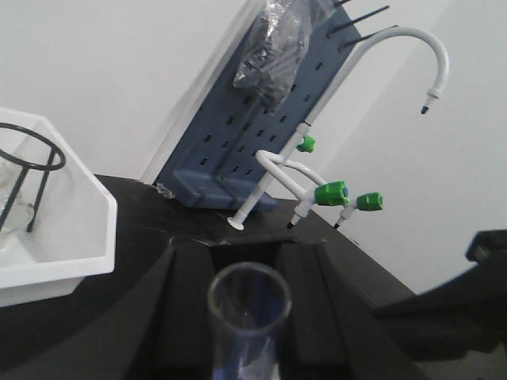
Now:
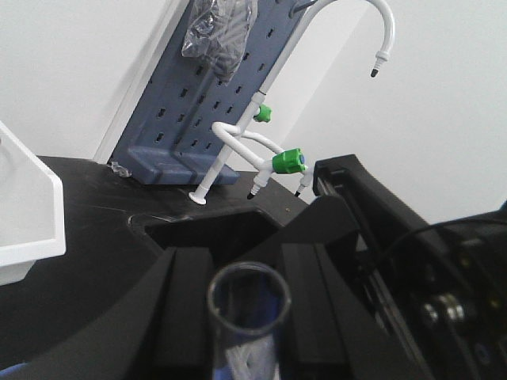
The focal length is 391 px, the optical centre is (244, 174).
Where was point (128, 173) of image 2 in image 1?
[172, 195]
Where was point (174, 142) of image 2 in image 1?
[217, 167]
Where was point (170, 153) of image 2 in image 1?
[212, 177]
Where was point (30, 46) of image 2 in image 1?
[95, 72]
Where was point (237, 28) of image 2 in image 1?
[288, 62]
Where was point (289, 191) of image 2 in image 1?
[327, 223]
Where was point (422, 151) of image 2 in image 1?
[471, 192]
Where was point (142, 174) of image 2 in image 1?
[185, 197]
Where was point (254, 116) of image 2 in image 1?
[298, 146]
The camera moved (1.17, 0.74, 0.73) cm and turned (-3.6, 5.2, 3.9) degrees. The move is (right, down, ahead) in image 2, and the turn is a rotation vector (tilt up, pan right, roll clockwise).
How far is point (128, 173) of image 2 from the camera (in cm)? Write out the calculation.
Match in image 1: (172, 195)
Lens distortion: small
Corrected for the turn = (172, 195) rotated by (3.6, -5.2, -3.9) degrees = (136, 177)
Parallax in x = 136 − 128 = 8 px, too small to triangulate
Depth by eye ≈ 78.8 cm
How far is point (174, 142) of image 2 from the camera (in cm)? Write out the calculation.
Match in image 1: (217, 167)
Lens distortion: small
Corrected for the turn = (217, 167) rotated by (3.6, -5.2, -3.9) degrees = (180, 145)
Parallax in x = 180 − 174 = 6 px, too small to triangulate
Depth by eye ≈ 90.1 cm
